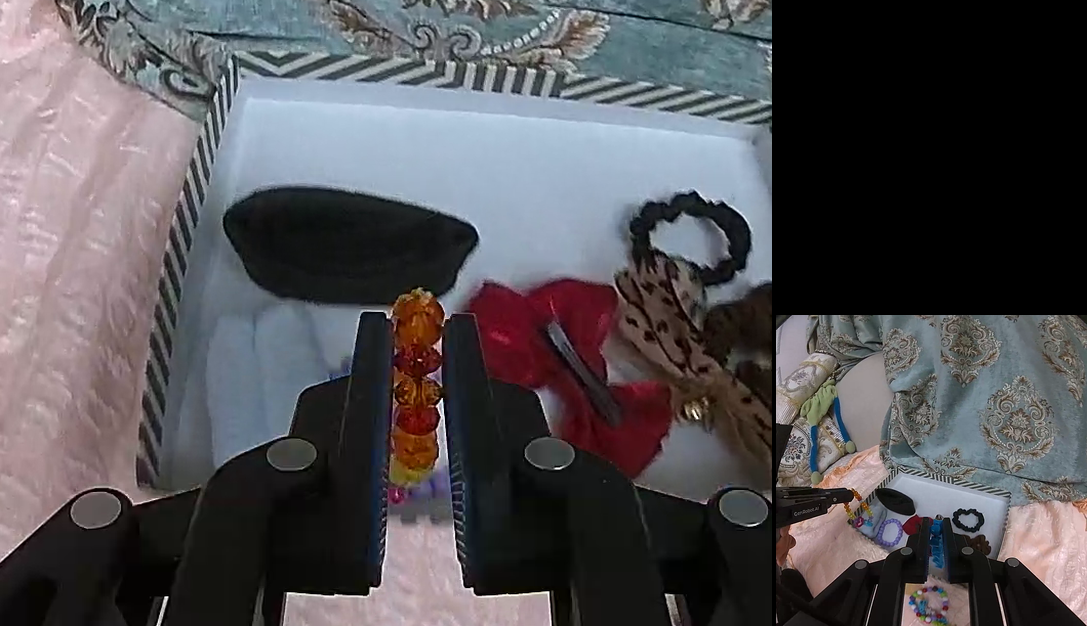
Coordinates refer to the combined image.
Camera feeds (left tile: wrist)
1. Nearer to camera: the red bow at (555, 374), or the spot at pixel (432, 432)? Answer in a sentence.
In the depth comparison of the red bow at (555, 374) and the spot at pixel (432, 432), the closer one is the spot at pixel (432, 432).
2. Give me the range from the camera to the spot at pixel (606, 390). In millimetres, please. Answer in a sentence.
From the viewpoint of this photo, the spot at pixel (606, 390) is 257 millimetres away.
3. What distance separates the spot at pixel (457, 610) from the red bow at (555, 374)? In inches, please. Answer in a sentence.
The distance separating the spot at pixel (457, 610) and the red bow at (555, 374) is roughly 4.3 inches.
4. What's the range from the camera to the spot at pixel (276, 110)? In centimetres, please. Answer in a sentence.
The camera sees the spot at pixel (276, 110) at a depth of 33.4 centimetres.
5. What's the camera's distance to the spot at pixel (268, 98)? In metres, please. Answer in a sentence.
From the lens, the spot at pixel (268, 98) is about 0.334 metres away.
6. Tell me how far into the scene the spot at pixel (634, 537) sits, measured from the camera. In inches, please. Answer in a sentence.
Seen from the camera, the spot at pixel (634, 537) lies at a depth of 2.8 inches.
